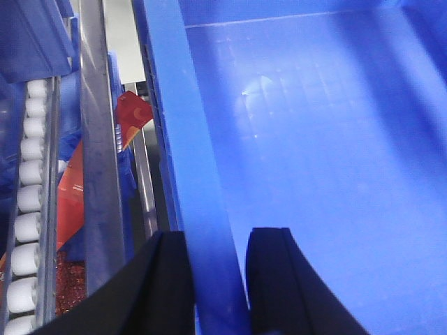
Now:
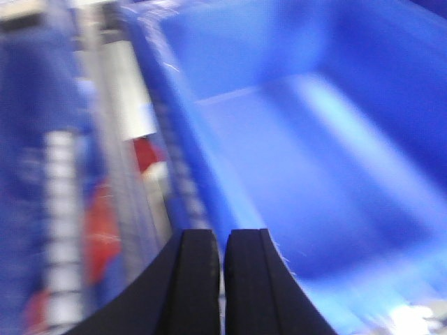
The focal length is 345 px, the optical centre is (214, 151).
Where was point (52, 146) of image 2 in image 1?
[30, 98]
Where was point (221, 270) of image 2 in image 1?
on the gripper
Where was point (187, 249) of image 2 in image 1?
on the gripper
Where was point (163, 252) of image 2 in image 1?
on the gripper
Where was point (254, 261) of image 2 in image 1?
on the gripper
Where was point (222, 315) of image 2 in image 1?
on the gripper
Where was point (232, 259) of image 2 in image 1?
on the gripper
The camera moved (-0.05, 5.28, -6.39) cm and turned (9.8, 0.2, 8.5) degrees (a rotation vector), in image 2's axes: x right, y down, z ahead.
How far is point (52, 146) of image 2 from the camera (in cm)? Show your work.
In image 1: (30, 98)
Lens distortion: small
Corrected for the turn = (30, 98) rotated by (-9.8, -0.2, -8.5) degrees = (28, 185)
Disparity in y = 185 - 146 = 39 px
Pixels from centre = 185 - 151 = 34 px
Depth = (focal length * move down - pixels from centre * move ahead) / disparity = (345 * 5.28 - 34 * (-6.39)) / 39 = (1821.6 - (-217.26)) / 39 = 2038.86 / 39 = 52.3 cm
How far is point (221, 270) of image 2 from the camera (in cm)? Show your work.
In image 1: it moves with the camera, so can't triangulate
Depth ≈ 9.4 cm
